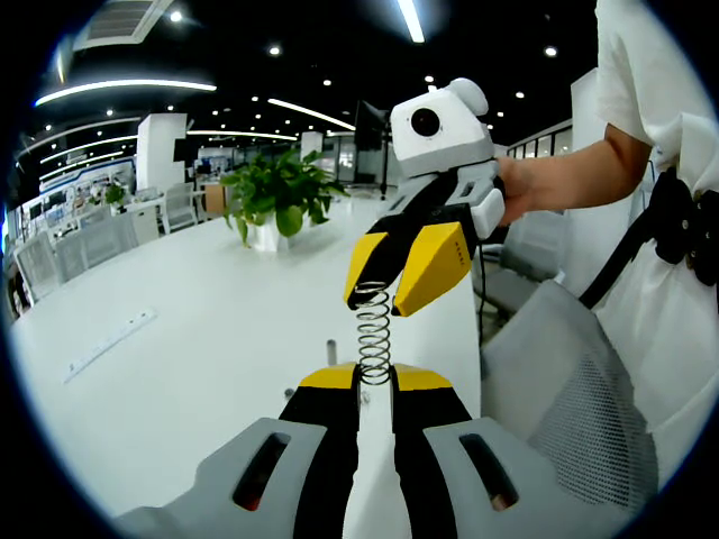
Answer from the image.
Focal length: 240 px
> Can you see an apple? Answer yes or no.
No.
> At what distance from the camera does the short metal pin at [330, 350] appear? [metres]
Measured from the camera, the short metal pin at [330, 350] is 0.267m away.
